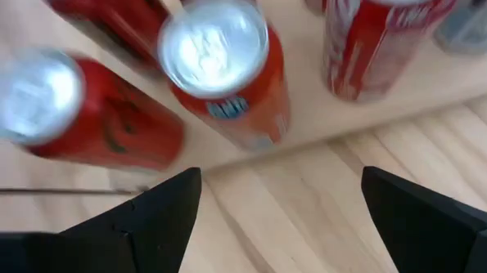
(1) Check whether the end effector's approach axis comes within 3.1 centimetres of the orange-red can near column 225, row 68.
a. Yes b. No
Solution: b
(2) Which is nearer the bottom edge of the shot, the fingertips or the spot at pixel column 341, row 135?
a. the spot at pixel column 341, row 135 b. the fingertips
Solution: b
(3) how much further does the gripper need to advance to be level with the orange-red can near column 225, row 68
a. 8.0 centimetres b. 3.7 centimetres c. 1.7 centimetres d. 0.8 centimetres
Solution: b
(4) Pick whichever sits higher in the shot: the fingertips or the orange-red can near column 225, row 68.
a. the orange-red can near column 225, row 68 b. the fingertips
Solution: a
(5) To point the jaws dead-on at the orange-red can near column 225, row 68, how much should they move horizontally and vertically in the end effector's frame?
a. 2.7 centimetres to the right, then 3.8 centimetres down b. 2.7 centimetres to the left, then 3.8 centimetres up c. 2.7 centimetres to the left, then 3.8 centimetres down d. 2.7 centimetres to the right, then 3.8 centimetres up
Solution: b
